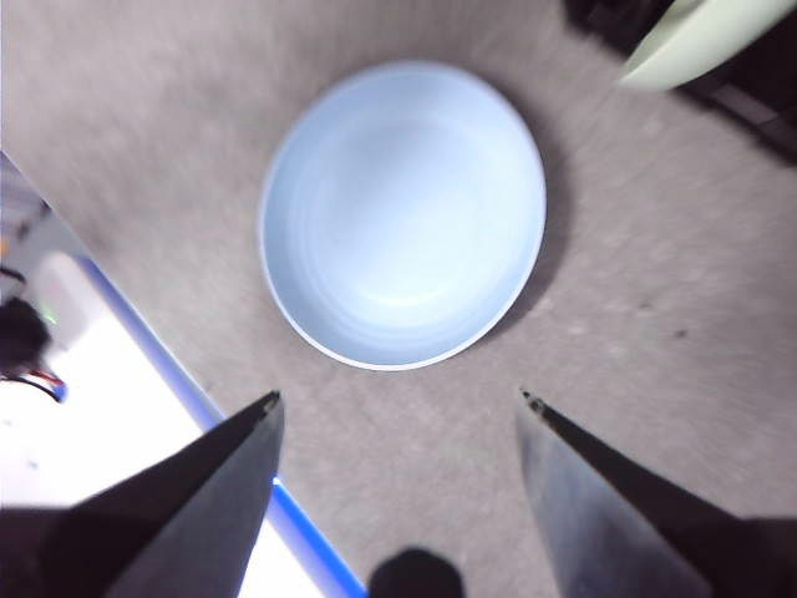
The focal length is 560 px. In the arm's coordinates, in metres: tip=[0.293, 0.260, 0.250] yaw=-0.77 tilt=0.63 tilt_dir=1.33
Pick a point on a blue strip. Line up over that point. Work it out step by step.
Blue strip: at (188, 388)
Spot straight below the gripper: (532, 398)
Error right in the picture ≈ -0.264 m
Error up in the picture ≈ 0.004 m
Picture right, in the arm's axes = (cos(yaw), sin(yaw)) = (cos(-0.77), sin(-0.77)) = (0.718, -0.696)
Picture up, in the arm's axes = (-sin(yaw), cos(yaw)) = (0.696, 0.718)
Move = error right * picture right + error up * picture up = -0.264 * (0.718, -0.696) + 0.004 * (0.696, 0.718) = (-0.187, 0.187) m
Goal = tip + move = (0.293, 0.260) + (-0.187, 0.187) = (0.106, 0.447) m
Distance to move = sqrt((-0.187)^2 + 0.187^2) = 0.264 m
Lined up already (within 0.02 m)? 0.264 >= 0.02, so no
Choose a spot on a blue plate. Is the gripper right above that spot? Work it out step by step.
Blue plate: at (401, 212)
Spot straight below the gripper: (532, 398)
Error right in the picture ≈ -0.084 m
Error up in the picture ≈ 0.124 m
Picture right, in the arm's axes = (cos(yaw), sin(yaw)) = (cos(-0.77), sin(-0.77)) = (0.718, -0.696)
Picture up, in the arm's axes = (-sin(yaw), cos(yaw)) = (0.696, 0.718)
Move = error right * picture right + error up * picture up = -0.084 * (0.718, -0.696) + 0.124 * (0.696, 0.718) = (0.026, 0.147) m
Goal = tip + move = (0.293, 0.260) + (0.026, 0.147) = (0.319, 0.407) m
Distance to move = sqrt(0.026^2 + 0.147^2) = 0.149 m
Lined up (within 0.02 m)? 0.149 >= 0.02, so no
